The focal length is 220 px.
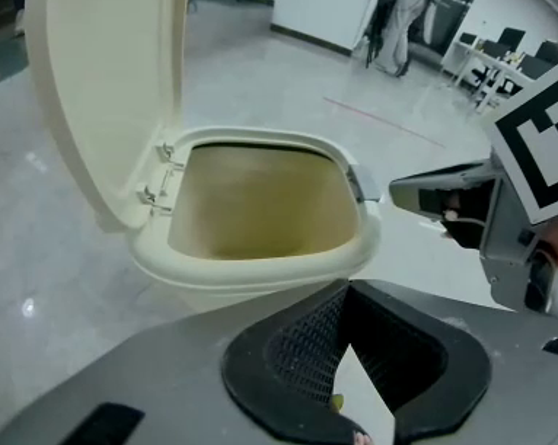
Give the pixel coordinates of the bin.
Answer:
(258, 226)

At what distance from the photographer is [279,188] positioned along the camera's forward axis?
0.377 metres

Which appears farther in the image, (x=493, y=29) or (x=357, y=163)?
(x=493, y=29)

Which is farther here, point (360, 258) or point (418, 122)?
point (418, 122)

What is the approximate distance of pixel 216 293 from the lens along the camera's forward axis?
19.0 cm

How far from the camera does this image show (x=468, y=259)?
2.141ft

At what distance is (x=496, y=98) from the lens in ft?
4.954

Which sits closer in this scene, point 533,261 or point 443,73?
point 533,261

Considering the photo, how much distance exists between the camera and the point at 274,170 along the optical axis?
35.0 centimetres

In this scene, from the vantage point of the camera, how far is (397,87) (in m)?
1.580

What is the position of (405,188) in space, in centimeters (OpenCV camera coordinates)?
(10.8, -2.7, 16.7)

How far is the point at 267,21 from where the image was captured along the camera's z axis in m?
1.835

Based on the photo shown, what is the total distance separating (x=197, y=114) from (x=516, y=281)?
1104 millimetres

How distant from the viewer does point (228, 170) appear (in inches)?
13.45

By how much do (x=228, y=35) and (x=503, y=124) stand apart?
2146 mm

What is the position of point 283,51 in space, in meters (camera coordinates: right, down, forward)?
(-0.044, -1.476, 1.595)

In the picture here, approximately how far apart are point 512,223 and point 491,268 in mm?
47

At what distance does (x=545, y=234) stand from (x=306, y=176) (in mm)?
311
